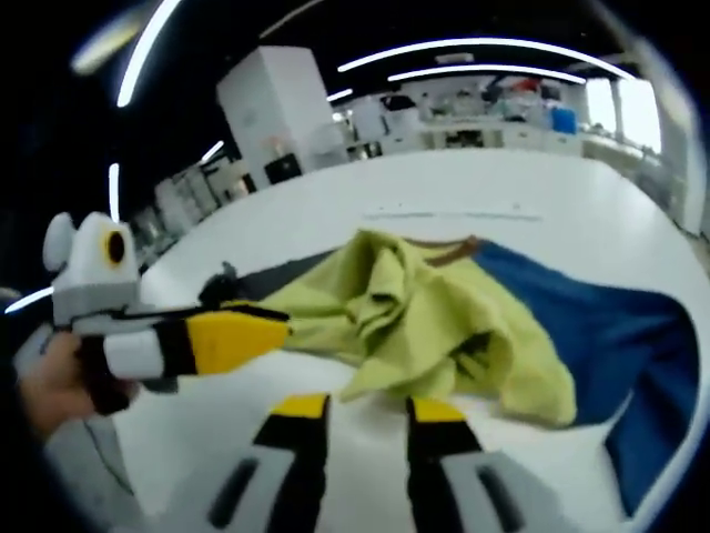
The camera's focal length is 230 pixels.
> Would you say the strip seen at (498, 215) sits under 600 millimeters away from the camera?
Yes.
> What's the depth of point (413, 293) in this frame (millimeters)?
144 millimeters from the camera.
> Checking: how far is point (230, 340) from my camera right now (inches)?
Its depth is about 3.7 inches.
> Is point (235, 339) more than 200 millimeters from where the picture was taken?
No.
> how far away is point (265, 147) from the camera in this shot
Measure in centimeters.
Around 229.5 centimeters.
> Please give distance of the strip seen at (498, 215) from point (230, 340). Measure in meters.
Close to 0.352 meters.
